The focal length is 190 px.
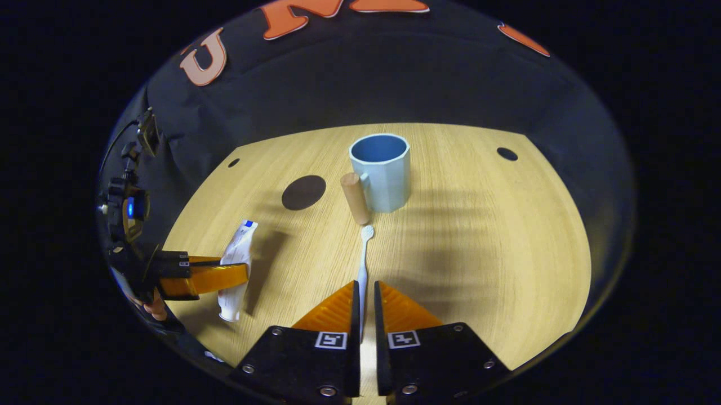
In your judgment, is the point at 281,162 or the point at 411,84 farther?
the point at 281,162

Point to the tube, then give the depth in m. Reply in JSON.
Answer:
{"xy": [237, 253], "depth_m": 0.167}

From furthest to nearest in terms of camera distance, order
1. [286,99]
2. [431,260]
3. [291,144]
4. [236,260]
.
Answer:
[291,144] > [286,99] > [431,260] > [236,260]

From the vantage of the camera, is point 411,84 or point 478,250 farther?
point 411,84

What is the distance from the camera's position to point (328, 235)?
0.857 feet

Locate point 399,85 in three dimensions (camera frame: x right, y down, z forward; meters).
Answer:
(0.090, -0.331, 0.333)

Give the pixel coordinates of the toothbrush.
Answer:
(365, 253)

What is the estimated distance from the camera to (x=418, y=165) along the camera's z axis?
331 mm

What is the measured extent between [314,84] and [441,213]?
1.501 ft

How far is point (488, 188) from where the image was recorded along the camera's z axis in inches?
10.49

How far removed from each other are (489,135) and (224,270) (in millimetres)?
633

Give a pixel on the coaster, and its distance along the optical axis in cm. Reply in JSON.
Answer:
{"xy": [303, 193], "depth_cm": 33.6}

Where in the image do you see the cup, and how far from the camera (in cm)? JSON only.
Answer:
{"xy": [383, 171], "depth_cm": 19.7}

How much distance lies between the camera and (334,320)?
85 mm

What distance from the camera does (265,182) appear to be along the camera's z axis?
39.1cm

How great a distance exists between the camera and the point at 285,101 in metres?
0.415

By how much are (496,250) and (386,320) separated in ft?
0.675

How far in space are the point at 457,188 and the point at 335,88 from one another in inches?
15.68

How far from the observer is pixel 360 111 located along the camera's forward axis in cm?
43.7

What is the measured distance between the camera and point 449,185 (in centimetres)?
28.6

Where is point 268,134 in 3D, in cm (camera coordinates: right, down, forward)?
(-35.2, -31.3, 56.4)
